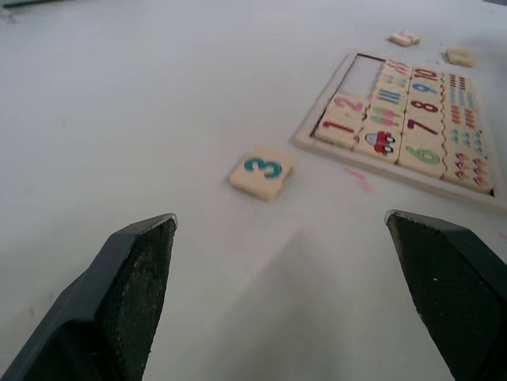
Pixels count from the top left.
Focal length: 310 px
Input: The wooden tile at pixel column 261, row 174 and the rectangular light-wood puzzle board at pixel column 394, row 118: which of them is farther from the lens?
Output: the rectangular light-wood puzzle board
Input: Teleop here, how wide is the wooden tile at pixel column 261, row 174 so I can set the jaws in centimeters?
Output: 2.7 cm
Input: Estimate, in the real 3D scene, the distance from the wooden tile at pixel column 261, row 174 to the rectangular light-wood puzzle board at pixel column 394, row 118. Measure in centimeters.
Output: 12.3 cm
